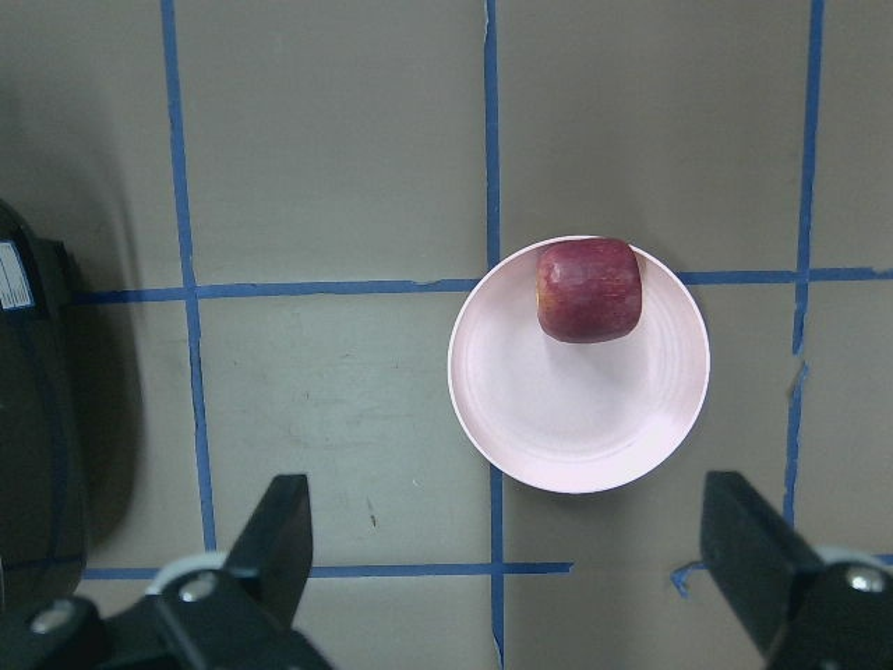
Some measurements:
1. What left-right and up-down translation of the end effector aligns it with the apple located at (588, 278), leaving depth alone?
Right 6.9 cm / up 1.6 cm
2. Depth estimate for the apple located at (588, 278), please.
About 43.5 cm
